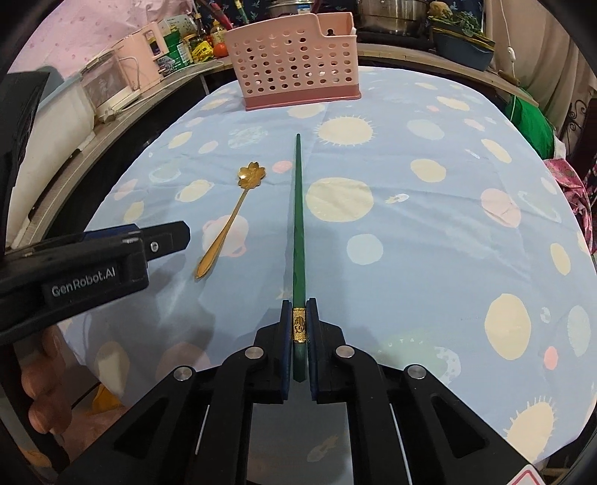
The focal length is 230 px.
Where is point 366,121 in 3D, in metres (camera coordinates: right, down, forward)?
(0.080, -0.157, 0.242)

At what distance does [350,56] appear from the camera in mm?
234

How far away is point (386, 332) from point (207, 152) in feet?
0.92

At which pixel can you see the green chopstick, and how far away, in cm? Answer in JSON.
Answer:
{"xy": [299, 209], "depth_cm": 17.2}

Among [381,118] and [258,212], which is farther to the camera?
[381,118]

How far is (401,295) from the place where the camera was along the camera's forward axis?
0.13 m

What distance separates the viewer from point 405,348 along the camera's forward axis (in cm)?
11.3

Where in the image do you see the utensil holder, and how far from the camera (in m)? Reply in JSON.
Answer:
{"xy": [295, 60], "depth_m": 0.242}

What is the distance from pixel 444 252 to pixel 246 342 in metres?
0.14

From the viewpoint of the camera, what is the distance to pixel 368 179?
0.19 meters

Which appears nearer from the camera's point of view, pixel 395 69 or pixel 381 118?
pixel 381 118

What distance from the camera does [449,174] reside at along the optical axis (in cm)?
17.7

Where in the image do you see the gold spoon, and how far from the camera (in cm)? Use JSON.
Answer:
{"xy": [228, 224], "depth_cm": 18.5}

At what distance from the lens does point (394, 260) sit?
144 mm

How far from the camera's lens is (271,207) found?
186mm

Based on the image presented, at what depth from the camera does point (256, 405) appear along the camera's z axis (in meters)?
0.11

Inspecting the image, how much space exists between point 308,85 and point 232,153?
0.529 ft

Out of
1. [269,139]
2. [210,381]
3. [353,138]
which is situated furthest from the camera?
[269,139]

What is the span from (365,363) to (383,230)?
0.11m

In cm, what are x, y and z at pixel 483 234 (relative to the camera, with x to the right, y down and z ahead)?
(14.3, -1.2, 13.9)
